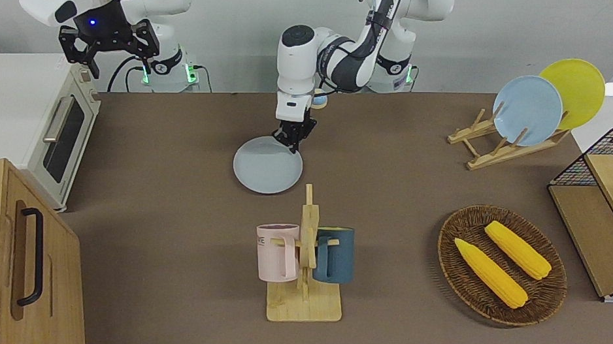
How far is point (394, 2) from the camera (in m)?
0.837
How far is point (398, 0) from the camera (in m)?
0.846
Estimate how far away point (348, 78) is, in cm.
85.8
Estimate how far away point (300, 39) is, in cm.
83.0
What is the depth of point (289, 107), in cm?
91.2
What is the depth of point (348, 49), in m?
0.858
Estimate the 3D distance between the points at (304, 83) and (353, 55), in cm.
12.4
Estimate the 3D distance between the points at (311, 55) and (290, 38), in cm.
5.6
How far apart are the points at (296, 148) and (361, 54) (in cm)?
33.9
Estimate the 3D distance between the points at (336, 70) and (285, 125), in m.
0.204
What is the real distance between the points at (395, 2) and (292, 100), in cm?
29.8
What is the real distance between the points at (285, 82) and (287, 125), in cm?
13.7
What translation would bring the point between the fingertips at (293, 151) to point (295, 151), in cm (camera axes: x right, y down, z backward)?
0.3, 0.0, 0.5
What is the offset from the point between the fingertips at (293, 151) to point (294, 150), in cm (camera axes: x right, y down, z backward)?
0.1, -0.1, 1.8
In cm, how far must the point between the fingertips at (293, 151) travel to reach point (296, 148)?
2.1
